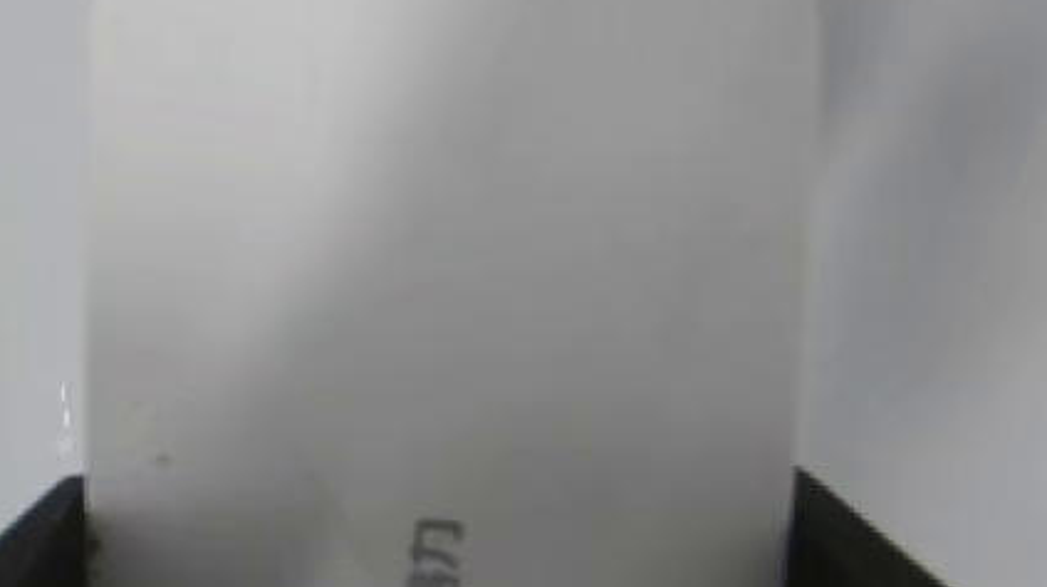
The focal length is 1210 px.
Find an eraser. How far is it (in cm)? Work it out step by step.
Position in the image: (449, 392)
Edge pixels: (87, 393), (792, 409)
Size in pixels = √((792 − 87)² + (409 − 393)²) = 705 px
True size ≈ 6.2 cm
Depth = focal length × true size ÷ size in pixels = 1210 × 6.2 ÷ 705 = 10.6 cm
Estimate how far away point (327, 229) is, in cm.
10.4
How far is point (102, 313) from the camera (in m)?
0.106
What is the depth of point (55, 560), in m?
0.099
